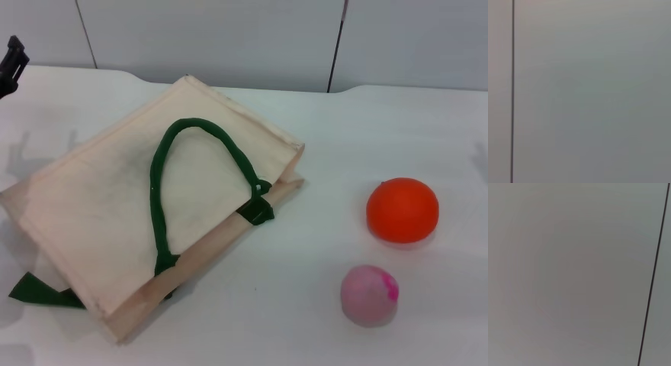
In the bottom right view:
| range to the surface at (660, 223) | 13.8 inches. |
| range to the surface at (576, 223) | 13.6 inches. |
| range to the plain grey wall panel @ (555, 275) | 13.6 inches. |
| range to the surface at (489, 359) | 14.1 inches. |
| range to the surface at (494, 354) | 14.0 inches. |
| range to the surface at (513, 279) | 13.6 inches. |
